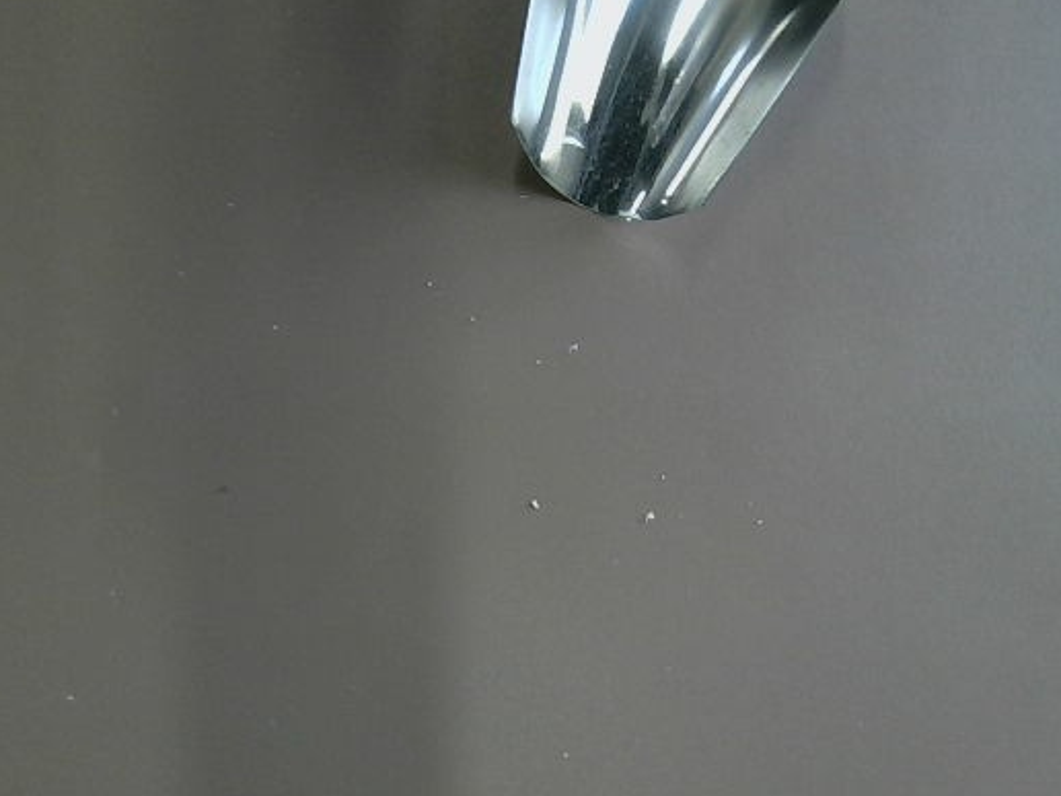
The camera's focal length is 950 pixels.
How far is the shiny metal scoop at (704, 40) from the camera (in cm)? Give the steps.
Physical size: about 8.9 cm
Edge pixels: (526, 10), (804, 57)
Size in pixels = sqrt((804 - 526)^2 + (57 - 10)^2) = 282 px
Depth = focal length * physical size / size in pixels = 950 * 8.9 / 282 = 30.0 cm
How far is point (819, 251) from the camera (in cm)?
32.7
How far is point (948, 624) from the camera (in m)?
0.332
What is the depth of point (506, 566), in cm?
32.8
